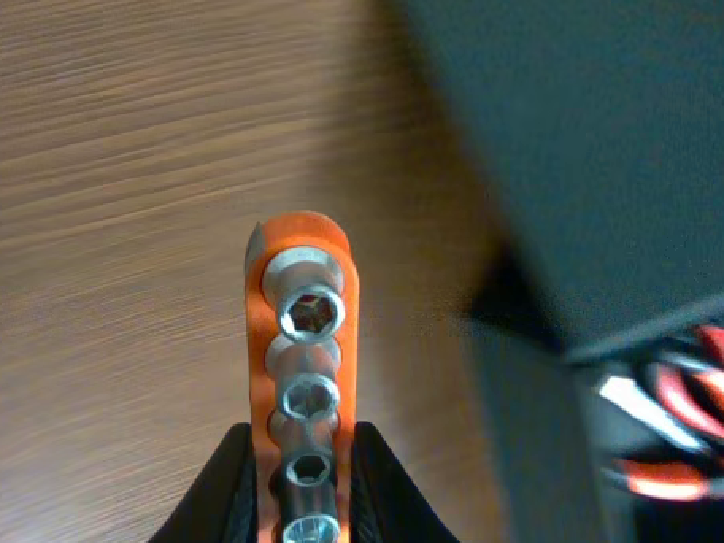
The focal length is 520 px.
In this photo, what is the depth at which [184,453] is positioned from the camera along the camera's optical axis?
22.3cm

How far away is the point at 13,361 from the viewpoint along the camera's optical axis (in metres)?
0.198

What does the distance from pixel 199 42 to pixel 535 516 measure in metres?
0.257

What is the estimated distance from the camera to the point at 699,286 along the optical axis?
18.7 cm

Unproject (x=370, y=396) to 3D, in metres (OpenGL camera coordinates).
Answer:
(0.003, -0.059, -0.245)

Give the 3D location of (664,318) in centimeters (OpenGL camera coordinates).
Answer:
(10.0, -1.5, -18.2)

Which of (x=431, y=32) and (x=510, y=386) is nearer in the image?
(x=431, y=32)

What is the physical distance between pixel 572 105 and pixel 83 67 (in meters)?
0.190

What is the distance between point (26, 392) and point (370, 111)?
0.621ft

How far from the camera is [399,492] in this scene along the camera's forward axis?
0.221 ft

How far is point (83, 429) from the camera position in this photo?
8.24 inches

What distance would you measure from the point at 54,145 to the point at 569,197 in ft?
0.645

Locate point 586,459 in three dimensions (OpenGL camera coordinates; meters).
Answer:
(0.079, -0.067, -0.193)

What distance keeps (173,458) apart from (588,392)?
0.170 m

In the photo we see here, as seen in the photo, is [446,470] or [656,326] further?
[446,470]

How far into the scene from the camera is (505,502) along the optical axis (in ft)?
0.898

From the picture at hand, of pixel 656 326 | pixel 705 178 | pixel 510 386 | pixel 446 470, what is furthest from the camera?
pixel 446 470

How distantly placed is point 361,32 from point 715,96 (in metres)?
0.142

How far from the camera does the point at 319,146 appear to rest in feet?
0.732

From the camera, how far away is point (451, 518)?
0.267 meters

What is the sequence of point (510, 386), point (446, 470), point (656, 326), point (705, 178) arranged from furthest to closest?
point (446, 470)
point (510, 386)
point (705, 178)
point (656, 326)

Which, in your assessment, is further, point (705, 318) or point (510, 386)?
point (510, 386)

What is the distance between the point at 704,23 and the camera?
0.736 feet
